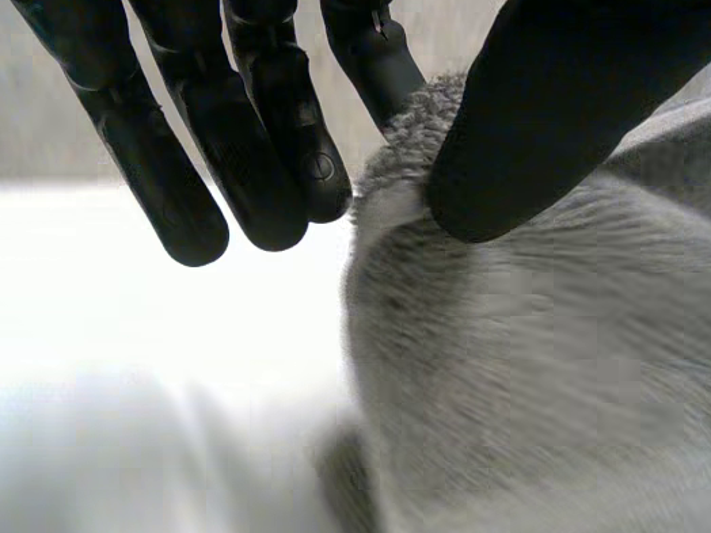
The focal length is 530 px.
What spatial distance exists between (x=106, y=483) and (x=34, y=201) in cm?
35.3

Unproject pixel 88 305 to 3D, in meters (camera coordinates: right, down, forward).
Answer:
(-0.173, 0.025, 0.339)

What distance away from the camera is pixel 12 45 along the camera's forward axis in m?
0.47

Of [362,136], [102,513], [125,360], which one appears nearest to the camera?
[102,513]

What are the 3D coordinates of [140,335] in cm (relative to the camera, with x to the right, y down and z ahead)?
(-13.5, 4.3, 32.9)

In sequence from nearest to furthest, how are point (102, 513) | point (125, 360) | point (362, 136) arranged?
point (102, 513)
point (125, 360)
point (362, 136)

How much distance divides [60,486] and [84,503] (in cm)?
1.6

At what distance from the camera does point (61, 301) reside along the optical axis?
0.34 m

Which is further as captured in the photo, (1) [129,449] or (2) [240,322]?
(2) [240,322]

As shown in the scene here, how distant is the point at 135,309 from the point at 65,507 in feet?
0.45

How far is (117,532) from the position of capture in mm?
232

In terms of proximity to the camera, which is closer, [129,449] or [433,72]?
[129,449]

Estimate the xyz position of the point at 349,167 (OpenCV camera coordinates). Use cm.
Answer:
(-0.8, -12.9, 69.1)

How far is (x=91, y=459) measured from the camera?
0.840 feet

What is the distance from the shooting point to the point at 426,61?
0.68 metres

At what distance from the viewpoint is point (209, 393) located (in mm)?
305

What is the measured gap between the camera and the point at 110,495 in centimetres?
24.5

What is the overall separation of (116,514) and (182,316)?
0.453 ft

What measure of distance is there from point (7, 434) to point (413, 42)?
59.6 centimetres

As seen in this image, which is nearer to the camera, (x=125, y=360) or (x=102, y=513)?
(x=102, y=513)

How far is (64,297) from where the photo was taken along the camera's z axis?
1.112 feet

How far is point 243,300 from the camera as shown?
378 mm
